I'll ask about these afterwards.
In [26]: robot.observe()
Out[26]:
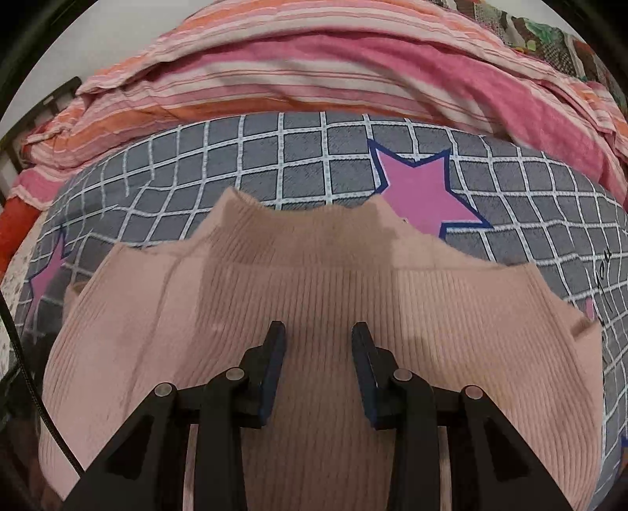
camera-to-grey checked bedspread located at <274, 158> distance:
0.212 m
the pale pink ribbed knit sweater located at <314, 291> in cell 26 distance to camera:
0.134 m
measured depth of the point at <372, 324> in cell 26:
0.120 m
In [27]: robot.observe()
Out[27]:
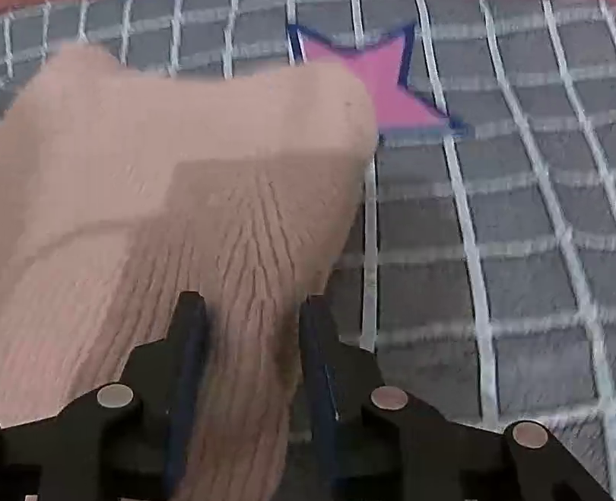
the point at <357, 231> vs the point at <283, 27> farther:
the point at <283, 27>
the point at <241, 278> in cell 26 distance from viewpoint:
0.139 m
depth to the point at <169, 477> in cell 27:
0.070 m
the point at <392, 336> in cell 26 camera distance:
0.115 m
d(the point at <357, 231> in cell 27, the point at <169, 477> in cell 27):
0.154 m
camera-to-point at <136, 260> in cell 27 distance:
0.146 m
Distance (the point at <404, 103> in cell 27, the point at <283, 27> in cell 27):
0.097 m
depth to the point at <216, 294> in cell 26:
0.132 m
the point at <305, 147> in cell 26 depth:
0.207 m
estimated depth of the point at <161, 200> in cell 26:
0.218 m
